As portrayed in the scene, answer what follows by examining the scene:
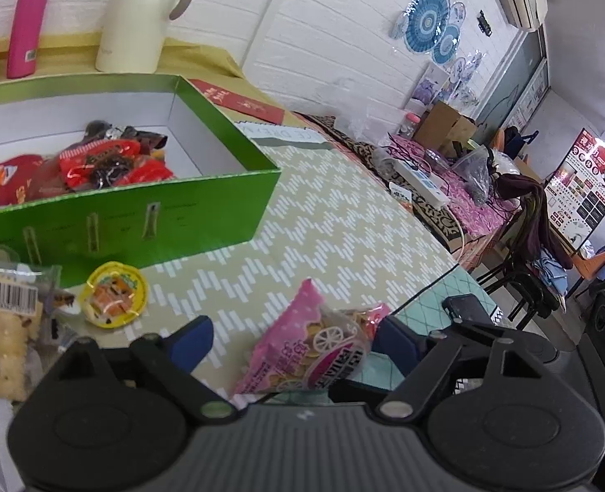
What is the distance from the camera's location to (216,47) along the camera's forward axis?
60.0 centimetres

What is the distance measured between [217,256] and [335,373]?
0.13m

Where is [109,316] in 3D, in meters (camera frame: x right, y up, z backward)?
(-0.105, -0.038, -0.139)

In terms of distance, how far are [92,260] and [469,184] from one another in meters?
1.31

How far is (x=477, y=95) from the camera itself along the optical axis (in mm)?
1595

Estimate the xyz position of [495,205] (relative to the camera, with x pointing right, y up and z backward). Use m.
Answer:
(0.930, 0.195, -1.260)

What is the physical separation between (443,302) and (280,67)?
2.462 ft

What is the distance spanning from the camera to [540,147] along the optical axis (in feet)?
8.55

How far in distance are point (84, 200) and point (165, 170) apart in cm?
8.5

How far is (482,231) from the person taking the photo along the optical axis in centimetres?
86.9

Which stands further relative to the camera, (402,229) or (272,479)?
(402,229)

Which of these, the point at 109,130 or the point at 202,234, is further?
the point at 109,130

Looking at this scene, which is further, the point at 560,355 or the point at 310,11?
the point at 310,11

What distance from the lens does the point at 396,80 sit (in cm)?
107.7

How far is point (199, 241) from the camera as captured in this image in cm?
20.5

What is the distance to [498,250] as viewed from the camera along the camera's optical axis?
1868 mm

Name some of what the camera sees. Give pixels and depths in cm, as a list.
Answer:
- yellow jelly cup (115, 295): 14.5 cm
- green box (134, 223): 15.2 cm
- pink bag (311, 347): 13.9 cm

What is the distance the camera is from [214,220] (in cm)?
19.9
